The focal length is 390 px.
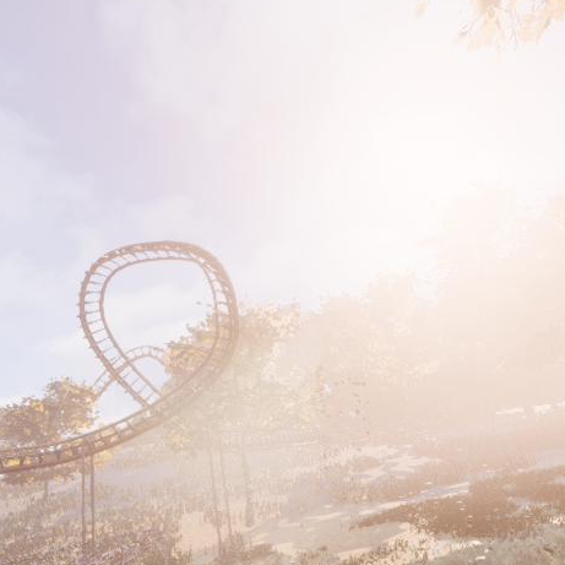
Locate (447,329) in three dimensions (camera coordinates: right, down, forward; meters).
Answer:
(28.07, 8.11, 63.23)

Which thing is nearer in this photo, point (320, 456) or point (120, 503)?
point (120, 503)

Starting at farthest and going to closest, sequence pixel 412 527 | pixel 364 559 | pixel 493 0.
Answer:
pixel 412 527 → pixel 364 559 → pixel 493 0

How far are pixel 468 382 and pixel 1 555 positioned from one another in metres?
63.6

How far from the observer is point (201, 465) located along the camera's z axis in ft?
197

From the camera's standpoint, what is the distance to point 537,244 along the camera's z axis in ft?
186

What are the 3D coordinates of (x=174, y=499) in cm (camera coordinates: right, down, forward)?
(-1218, 2505, 4413)

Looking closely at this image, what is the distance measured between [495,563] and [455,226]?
60.2 m

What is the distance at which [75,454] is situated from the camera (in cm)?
2469

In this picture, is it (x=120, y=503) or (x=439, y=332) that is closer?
(x=120, y=503)

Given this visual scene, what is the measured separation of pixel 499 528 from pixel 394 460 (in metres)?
35.1

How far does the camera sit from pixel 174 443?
121 feet

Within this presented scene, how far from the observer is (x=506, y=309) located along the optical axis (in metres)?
52.7

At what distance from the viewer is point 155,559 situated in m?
28.4

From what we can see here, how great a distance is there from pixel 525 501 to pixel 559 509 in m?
4.91

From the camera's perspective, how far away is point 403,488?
3652 centimetres

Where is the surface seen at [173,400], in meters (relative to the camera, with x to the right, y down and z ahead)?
(-10.50, 11.77, 38.73)

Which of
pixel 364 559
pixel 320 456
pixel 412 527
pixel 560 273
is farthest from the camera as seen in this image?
pixel 320 456

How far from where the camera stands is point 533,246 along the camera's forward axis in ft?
185

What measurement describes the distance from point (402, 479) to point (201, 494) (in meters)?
23.9

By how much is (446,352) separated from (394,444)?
1626cm

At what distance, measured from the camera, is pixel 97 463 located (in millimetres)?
42993

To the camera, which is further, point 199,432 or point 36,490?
point 36,490
